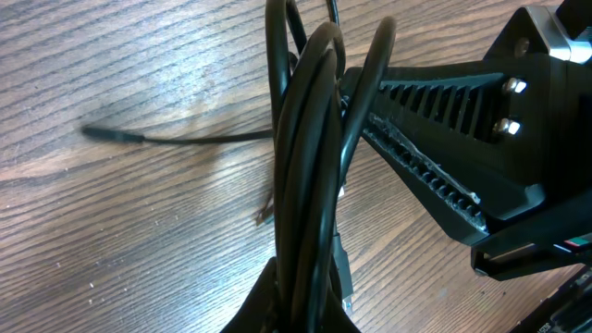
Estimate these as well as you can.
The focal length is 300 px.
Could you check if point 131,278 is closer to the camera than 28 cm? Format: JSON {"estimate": true}
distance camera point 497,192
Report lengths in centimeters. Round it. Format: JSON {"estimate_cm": 10}
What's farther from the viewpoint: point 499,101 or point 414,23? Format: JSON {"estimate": "point 414,23"}
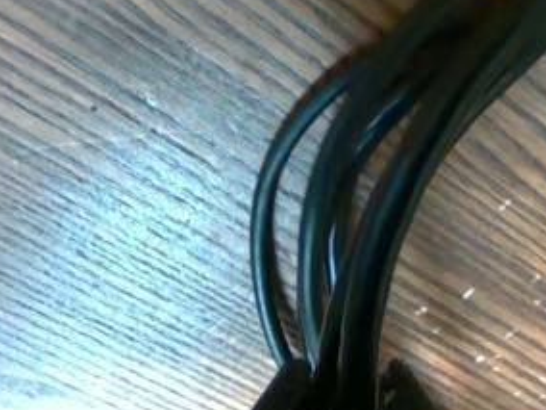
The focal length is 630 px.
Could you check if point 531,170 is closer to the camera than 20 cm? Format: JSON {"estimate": true}
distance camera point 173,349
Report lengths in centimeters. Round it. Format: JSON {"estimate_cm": 15}
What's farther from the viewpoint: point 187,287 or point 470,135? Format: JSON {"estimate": "point 187,287"}
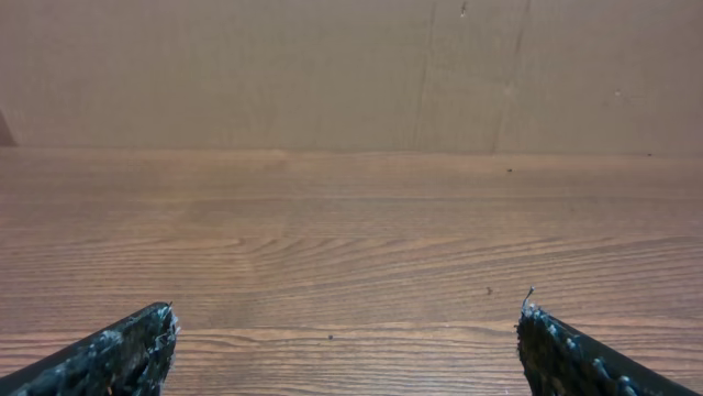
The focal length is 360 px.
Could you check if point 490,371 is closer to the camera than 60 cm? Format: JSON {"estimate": true}
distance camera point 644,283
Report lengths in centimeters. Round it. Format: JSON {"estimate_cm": 36}
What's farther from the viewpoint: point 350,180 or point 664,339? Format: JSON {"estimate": "point 350,180"}
